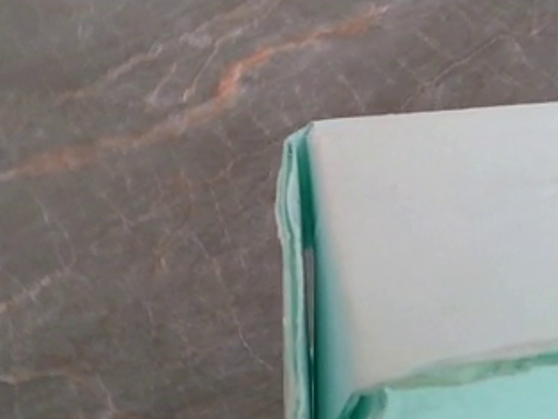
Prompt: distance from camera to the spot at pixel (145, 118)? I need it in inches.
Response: 11.1 in.

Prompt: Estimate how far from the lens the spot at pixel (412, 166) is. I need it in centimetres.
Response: 7.2 cm.

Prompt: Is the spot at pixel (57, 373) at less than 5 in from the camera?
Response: Nope.

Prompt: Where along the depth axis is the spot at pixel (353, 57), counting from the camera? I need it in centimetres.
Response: 30.1 cm.

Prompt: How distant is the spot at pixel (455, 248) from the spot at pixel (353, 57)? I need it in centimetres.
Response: 24.6 cm.

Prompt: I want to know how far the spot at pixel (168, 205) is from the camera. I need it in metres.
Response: 0.260 m.

